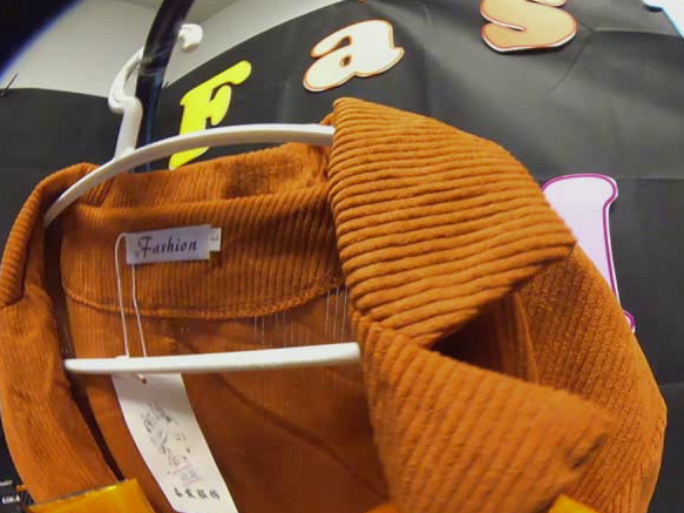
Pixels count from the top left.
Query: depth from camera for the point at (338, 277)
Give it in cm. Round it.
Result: Approximately 13 cm.
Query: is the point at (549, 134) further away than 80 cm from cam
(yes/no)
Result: No.
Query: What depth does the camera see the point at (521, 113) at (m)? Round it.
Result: Approximately 0.52 m.
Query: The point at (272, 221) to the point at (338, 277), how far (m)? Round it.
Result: Approximately 0.04 m.
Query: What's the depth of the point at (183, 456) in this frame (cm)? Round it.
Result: Approximately 14 cm.
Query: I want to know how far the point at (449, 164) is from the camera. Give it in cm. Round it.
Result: Approximately 10 cm.
